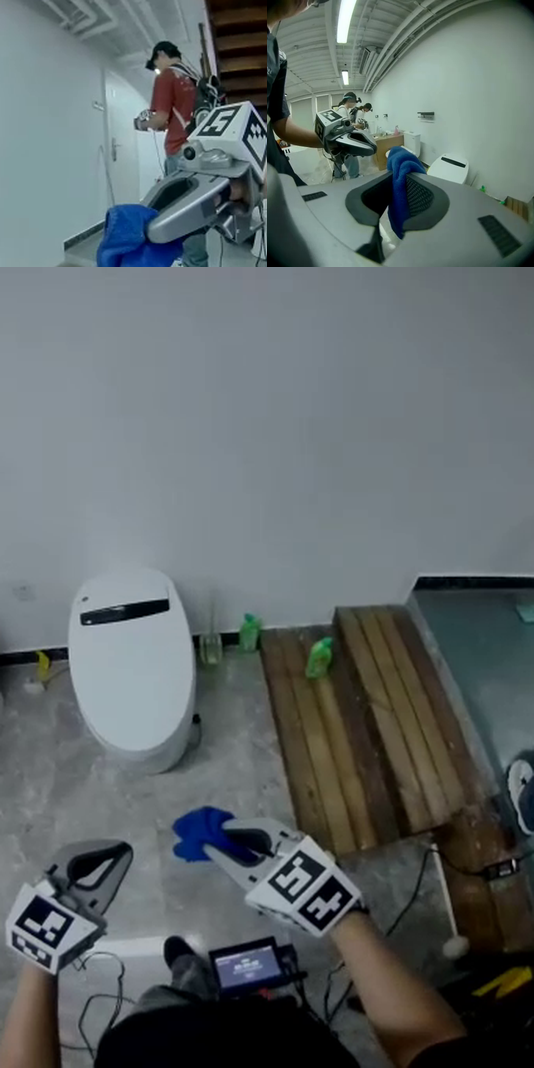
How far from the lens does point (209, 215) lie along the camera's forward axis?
18.2 centimetres

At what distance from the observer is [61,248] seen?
1.376 m

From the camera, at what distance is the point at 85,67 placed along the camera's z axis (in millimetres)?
2206

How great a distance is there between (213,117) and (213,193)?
4.48 inches

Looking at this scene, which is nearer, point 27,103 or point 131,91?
point 27,103

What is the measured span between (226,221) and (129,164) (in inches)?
107.67

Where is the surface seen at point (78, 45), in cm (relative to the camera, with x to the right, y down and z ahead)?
(-59.3, -104.4, 215.2)

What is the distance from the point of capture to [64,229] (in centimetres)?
147.4

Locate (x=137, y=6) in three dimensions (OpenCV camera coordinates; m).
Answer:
(0.092, -1.326, 1.935)

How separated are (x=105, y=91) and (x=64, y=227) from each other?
5.802ft

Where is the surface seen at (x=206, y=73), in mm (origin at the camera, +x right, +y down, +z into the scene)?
(1122, -922, 2966)

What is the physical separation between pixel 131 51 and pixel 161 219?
2.970 meters

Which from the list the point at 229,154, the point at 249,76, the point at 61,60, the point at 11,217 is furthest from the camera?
the point at 249,76

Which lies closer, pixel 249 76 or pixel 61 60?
pixel 61 60

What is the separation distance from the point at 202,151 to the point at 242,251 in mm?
1753

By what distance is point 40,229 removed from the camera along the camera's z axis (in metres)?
1.225

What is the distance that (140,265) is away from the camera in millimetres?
156

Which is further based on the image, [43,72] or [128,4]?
[128,4]

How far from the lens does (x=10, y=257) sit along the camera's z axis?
0.918 meters

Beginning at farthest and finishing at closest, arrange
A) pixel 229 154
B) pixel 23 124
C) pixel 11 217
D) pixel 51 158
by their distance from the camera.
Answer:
pixel 51 158
pixel 23 124
pixel 11 217
pixel 229 154

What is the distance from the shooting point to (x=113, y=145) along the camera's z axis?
2541 mm

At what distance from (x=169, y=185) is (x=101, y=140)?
2.108 meters

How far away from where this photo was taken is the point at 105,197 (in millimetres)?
2188
